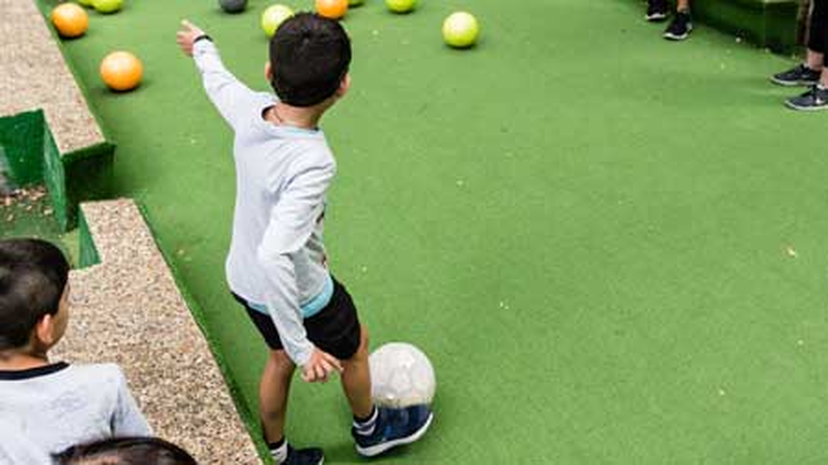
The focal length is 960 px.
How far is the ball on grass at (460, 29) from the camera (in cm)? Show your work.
Edges: (441, 29), (479, 29)
Real size ≈ 25.0 cm
Size in the image = 479 - 441 = 38 px
Depth = focal length × real size / size in the image = 960 × 25.0 / 38 = 631.6 cm
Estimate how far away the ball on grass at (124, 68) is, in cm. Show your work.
Edges: (99, 71), (143, 71)
Real size ≈ 27.0 cm
Size in the image = 143 - 99 = 44 px
Depth = focal length × real size / size in the image = 960 × 27.0 / 44 = 589.1 cm
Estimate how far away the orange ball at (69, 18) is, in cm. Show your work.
Edges: (50, 19), (89, 19)
Real size ≈ 26.7 cm
Size in the image = 89 - 50 = 39 px
Depth = focal length × real size / size in the image = 960 × 26.7 / 39 = 657.2 cm
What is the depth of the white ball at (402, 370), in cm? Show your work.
Edges: (370, 374), (436, 374)
Real size ≈ 22.6 cm
Size in the image = 436 - 370 = 66 px
Depth = focal length × real size / size in the image = 960 × 22.6 / 66 = 328.7 cm
